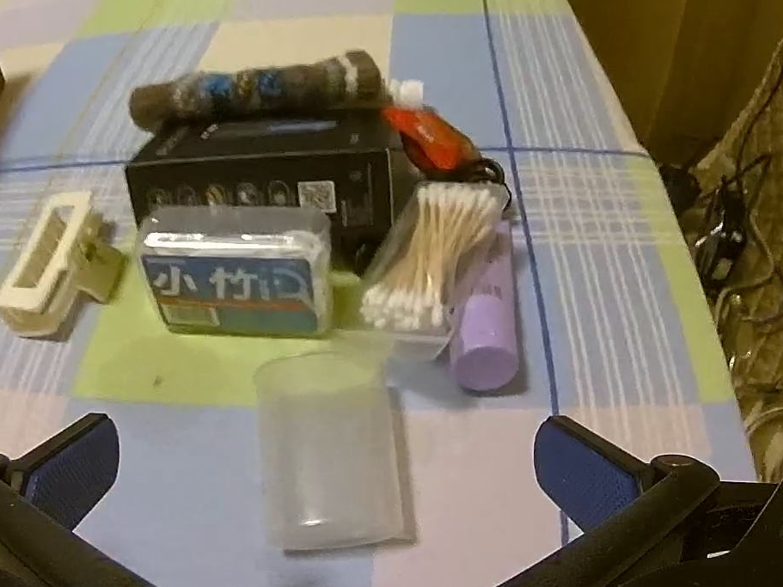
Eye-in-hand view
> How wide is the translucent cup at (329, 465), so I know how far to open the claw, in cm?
5.5
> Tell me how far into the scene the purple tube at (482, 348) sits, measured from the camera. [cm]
25.4
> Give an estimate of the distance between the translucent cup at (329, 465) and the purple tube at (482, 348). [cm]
7.8
